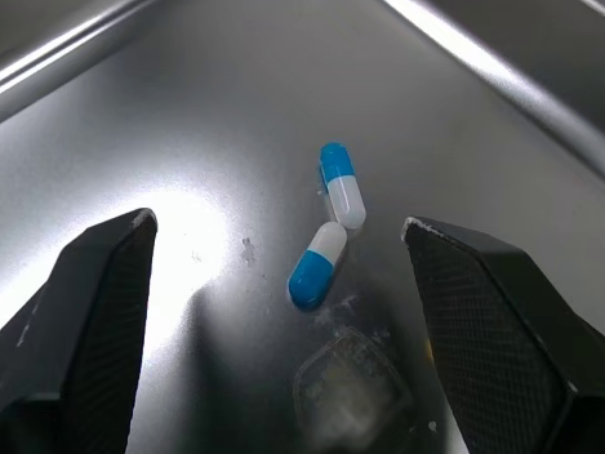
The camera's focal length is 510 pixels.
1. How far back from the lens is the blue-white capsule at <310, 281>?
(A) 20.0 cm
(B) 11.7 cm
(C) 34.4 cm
B
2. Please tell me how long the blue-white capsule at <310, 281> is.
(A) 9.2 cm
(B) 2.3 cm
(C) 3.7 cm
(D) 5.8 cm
B
